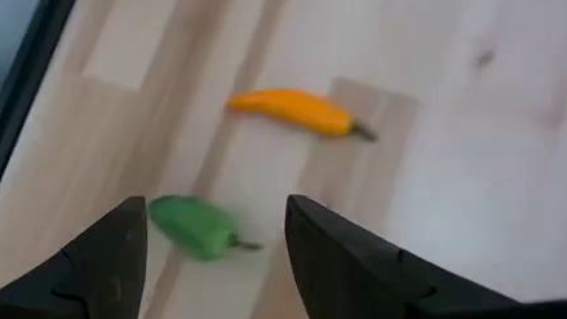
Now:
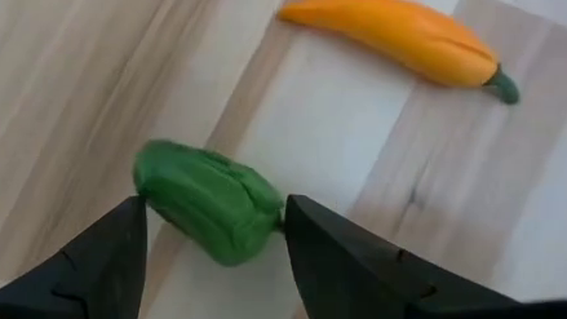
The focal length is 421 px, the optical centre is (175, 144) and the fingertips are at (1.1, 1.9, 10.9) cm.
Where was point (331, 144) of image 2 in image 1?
[267, 180]
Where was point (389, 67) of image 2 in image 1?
[296, 131]
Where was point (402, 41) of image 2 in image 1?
[295, 116]
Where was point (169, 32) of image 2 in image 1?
[163, 126]
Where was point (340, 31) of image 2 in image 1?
[264, 113]
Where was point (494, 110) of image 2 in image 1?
[363, 147]
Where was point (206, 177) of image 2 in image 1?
[191, 213]
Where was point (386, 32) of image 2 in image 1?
[286, 112]
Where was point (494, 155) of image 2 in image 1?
[367, 174]
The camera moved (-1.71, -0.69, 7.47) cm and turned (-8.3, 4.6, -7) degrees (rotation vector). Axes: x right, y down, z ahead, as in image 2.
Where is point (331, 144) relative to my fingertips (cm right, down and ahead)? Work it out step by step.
Match in image 1: (267, 180)
Lens distortion: small
With the camera's turn undone = (267, 180) rotated by (8.3, -4.6, 7) degrees = (231, 128)
Parallax in x = 231 - 331 = -100 px
Pixels from centre = 231 - 175 = 56 px
Depth = (focal length · move right - pixels from centre · move ahead) / parallax = (421 · (-1.71) - 56 · 7.47) / (-100) = (-719.91 - 418.32) / (-100) = -1138.23 / (-100) = 11.4 cm
Right of the camera = (x - centre x) · depth / focal length = (331 - 175) · 11.4 / 421 = 4.2 cm
Down from the camera = (y - centre y) · depth / focal length = (144 - 144) · 11.4 / 421 = 0.0 cm
Offset = (right, down, depth) - fingertips = (4.2, 0.0, 11.4) - (1.1, 1.9, 10.9) = (3.1, -1.9, 0.5) cm
Is that point where the fingertips would close? maybe
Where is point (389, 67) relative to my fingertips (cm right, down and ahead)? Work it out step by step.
Match in image 1: (296, 131)
Lens distortion: small
With the camera's turn undone = (296, 131) rotated by (8.3, -4.6, 7) degrees = (266, 83)
Parallax in x = 266 - 389 = -123 px
Pixels from centre = 266 - 175 = 91 px
Depth = (focal length · move right - pixels from centre · move ahead) / parallax = (421 · (-1.71) - 91 · 7.47) / (-123) = (-719.91 - 679.77) / (-123) = -1399.68 / (-123) = 11.4 cm
Right of the camera = (x - centre x) · depth / focal length = (389 - 175) · 11.4 / 421 = 5.8 cm
Down from the camera = (y - centre y) · depth / focal length = (67 - 144) · 11.4 / 421 = -2.1 cm
Offset = (right, down, depth) - fingertips = (5.8, -2.1, 11.4) - (1.1, 1.9, 10.9) = (4.7, -4.0, 0.5) cm
Is that point where the fingertips would close? no
